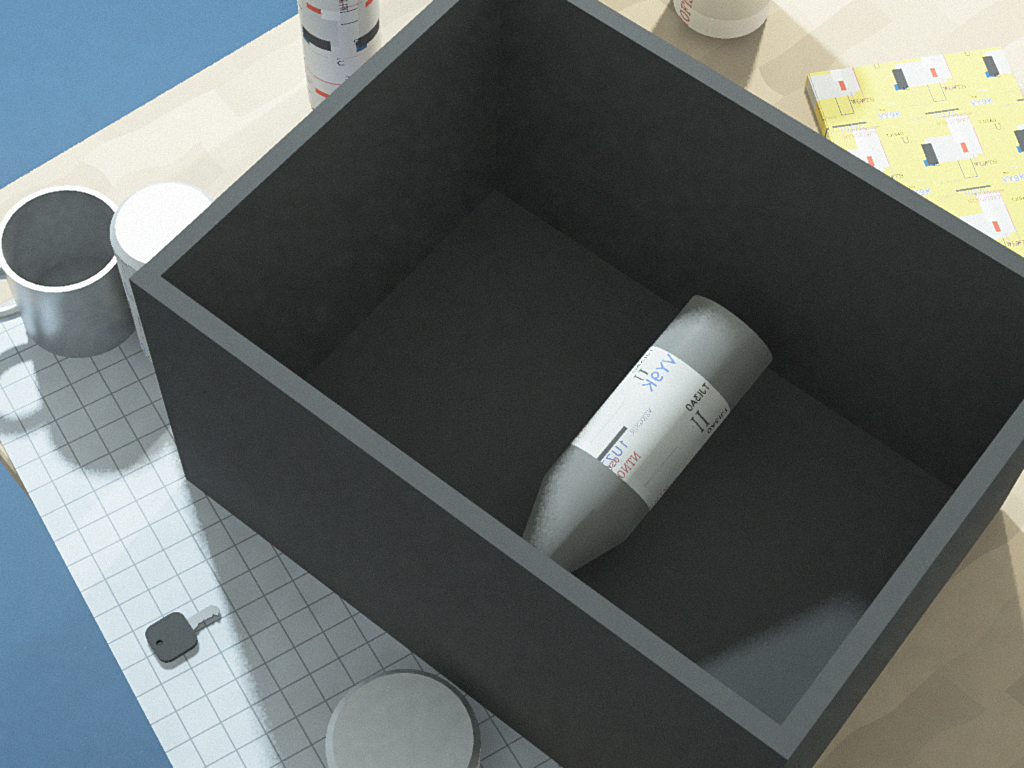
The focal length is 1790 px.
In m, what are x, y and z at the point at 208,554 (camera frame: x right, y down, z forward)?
(-0.181, 0.102, 1.069)

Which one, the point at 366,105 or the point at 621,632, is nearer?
the point at 621,632

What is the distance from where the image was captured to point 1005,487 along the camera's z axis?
100.0 cm

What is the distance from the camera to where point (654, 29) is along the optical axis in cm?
128.8

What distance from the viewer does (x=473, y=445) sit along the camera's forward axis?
3.633 feet

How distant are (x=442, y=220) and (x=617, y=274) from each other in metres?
0.12

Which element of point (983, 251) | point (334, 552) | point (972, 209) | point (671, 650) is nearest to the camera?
point (671, 650)

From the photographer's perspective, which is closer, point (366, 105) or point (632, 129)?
point (366, 105)

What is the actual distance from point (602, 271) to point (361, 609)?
28.3 centimetres

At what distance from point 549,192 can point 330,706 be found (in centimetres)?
36.2

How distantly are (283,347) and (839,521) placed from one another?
0.35m

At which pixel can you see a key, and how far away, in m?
(177, 633), 1.039 m

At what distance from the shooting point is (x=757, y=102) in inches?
38.28

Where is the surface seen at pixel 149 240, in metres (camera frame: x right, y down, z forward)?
(-0.209, -0.083, 1.034)

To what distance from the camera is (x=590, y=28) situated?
3.313ft

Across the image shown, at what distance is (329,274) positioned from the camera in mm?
1069

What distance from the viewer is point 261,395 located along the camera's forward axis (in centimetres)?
89.8

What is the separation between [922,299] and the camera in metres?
0.99
